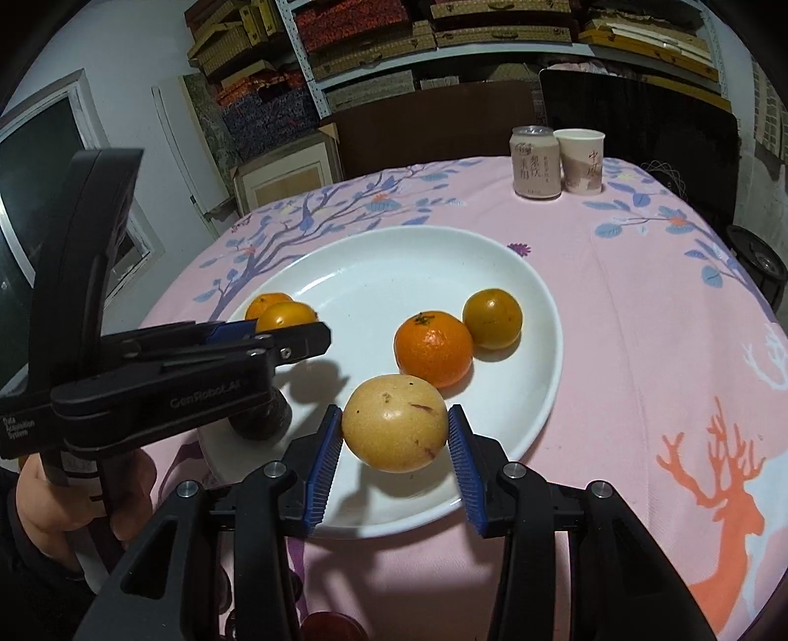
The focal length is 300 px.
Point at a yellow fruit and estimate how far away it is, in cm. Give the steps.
Pixel: (395, 417)
Edge pixels: (394, 374), (394, 472)
Apparent span = 472 − 374 = 98 px
Real span ≈ 3.8 cm
Depth = focal length × real span ÷ apparent span = 300 × 3.8 ÷ 98 = 11.6 cm
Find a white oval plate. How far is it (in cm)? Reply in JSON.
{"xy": [370, 281], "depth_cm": 27.3}
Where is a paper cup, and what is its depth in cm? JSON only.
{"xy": [581, 145], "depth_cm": 26.4}
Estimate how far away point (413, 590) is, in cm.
10.8
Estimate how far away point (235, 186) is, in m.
1.314
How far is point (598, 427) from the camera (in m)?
0.137
